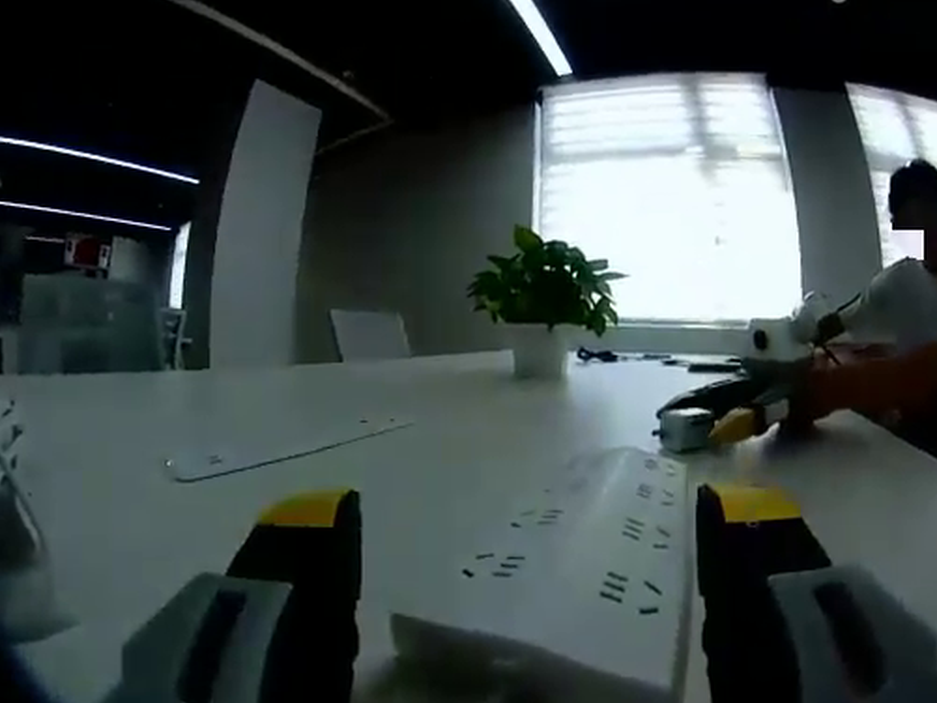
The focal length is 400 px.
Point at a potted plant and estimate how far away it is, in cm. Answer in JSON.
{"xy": [548, 286], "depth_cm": 91.1}
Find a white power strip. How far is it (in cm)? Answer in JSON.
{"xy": [569, 597], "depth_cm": 9.9}
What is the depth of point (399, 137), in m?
3.067
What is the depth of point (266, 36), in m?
1.680
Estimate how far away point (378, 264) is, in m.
3.046
